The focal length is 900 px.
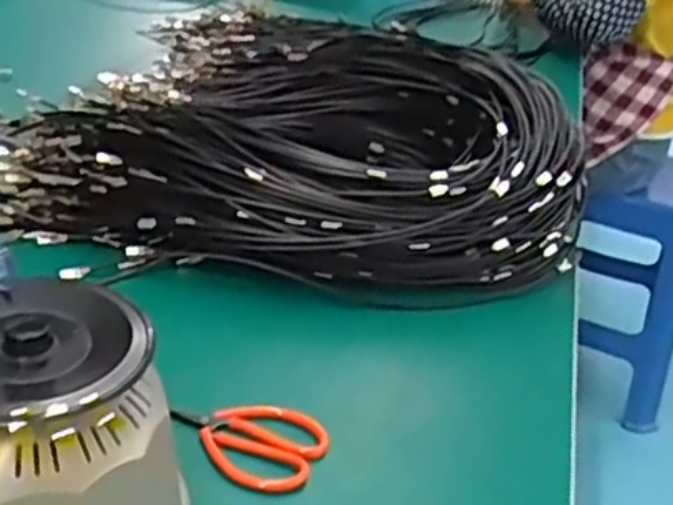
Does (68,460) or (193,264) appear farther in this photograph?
(193,264)

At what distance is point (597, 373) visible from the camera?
1.895 meters

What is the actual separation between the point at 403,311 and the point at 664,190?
1151 millimetres

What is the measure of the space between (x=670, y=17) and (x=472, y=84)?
848 mm

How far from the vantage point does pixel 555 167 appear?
0.852 meters

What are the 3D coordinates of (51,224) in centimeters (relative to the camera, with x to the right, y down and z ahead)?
(-25.9, -2.5, 81.5)

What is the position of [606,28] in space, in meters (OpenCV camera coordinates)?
(0.461, -0.384, 1.559)

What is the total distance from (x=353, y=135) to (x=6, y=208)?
1.300ft

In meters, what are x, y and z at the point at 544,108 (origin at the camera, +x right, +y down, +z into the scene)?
(0.201, -0.140, 0.879)

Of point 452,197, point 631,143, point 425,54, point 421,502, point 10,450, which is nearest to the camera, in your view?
point 10,450

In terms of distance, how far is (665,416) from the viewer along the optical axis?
1.895m

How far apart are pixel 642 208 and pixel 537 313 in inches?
40.53

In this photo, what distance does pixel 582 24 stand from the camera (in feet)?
5.145

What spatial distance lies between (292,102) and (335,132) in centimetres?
6.0

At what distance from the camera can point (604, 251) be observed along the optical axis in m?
2.006

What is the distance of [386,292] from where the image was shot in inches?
30.67

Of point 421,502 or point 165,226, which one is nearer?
point 421,502

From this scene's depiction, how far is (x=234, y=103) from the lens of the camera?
103.2 centimetres

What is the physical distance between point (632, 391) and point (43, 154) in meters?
1.427

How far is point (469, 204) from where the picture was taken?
0.807m

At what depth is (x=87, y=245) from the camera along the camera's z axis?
0.808 metres

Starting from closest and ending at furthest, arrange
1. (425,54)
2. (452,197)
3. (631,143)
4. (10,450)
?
1. (10,450)
2. (452,197)
3. (425,54)
4. (631,143)

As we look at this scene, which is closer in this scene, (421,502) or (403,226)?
(421,502)
